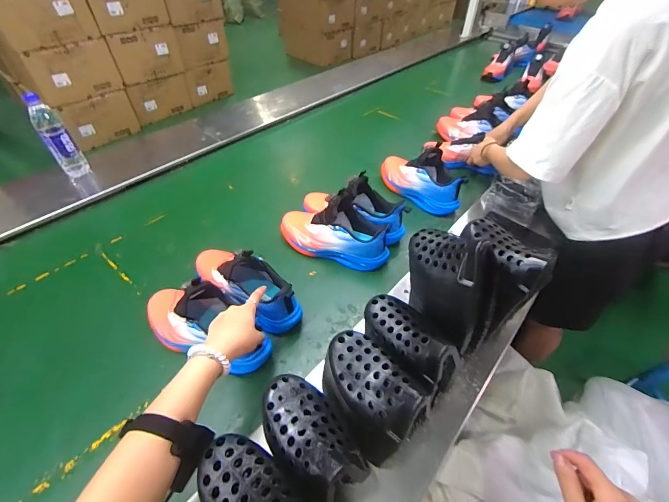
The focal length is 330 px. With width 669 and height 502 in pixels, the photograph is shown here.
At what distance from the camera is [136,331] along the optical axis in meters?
0.649

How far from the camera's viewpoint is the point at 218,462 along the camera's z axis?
0.348 meters

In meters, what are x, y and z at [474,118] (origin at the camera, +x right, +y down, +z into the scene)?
(0.484, -0.458, 1.122)

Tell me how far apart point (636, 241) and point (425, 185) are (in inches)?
24.75

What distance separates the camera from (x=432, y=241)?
0.505 metres

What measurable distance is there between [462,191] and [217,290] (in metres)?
0.811

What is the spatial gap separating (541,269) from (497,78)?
5.234 feet

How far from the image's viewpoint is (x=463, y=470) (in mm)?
559

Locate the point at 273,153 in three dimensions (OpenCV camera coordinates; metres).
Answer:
(-0.209, -0.336, 1.124)

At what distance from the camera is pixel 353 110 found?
1.397 meters

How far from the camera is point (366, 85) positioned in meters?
1.572

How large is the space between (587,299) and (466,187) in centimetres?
56.3

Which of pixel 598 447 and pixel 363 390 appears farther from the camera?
pixel 598 447

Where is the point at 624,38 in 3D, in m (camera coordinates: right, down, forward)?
(0.456, -0.333, 0.511)

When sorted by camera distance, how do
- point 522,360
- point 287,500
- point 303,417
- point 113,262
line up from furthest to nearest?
point 522,360
point 113,262
point 303,417
point 287,500

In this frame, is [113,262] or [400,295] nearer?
[400,295]

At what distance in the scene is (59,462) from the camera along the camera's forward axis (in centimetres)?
50.0

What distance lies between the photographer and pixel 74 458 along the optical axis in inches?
19.79

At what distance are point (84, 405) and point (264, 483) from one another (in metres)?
0.428

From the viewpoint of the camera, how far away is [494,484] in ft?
1.808

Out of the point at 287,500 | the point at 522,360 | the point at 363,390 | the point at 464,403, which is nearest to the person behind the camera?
the point at 287,500

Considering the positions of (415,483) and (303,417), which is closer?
(303,417)

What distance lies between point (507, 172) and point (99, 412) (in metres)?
1.007
